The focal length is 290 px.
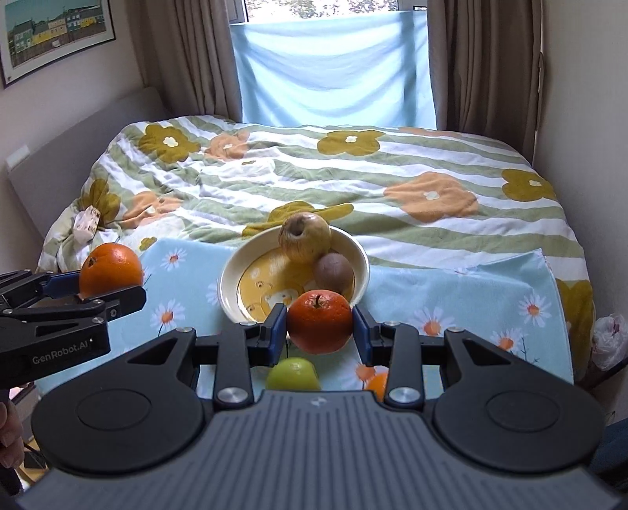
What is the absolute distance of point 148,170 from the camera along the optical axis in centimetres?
109.8

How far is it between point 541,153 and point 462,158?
19.78 inches

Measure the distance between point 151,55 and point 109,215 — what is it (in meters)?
1.096

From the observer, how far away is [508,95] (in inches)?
40.89

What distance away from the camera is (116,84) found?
1215mm

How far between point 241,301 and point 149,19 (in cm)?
178.6

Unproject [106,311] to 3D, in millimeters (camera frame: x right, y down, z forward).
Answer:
(-117, 39, 129)

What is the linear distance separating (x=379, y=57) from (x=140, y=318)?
1.513 meters

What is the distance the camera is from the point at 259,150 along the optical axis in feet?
3.883

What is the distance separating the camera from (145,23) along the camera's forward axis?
1142 millimetres

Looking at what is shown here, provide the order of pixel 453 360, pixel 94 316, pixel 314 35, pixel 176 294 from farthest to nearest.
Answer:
pixel 314 35 → pixel 176 294 → pixel 94 316 → pixel 453 360

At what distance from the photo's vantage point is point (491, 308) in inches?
12.65

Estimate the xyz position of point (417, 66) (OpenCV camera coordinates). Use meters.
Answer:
(0.518, -0.900, 1.250)

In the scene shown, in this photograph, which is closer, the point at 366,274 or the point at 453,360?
the point at 453,360

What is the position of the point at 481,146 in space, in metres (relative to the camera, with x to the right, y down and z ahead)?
(0.693, -0.400, 1.051)

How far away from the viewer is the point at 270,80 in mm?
1492

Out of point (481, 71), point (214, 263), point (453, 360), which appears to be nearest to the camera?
point (453, 360)

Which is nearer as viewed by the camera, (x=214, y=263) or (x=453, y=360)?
(x=453, y=360)

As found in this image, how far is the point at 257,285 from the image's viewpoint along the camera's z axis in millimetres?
396

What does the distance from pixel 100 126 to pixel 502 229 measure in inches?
68.22

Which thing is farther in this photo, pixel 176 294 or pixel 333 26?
pixel 333 26

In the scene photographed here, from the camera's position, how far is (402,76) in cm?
131.1

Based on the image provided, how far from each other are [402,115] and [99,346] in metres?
1.629
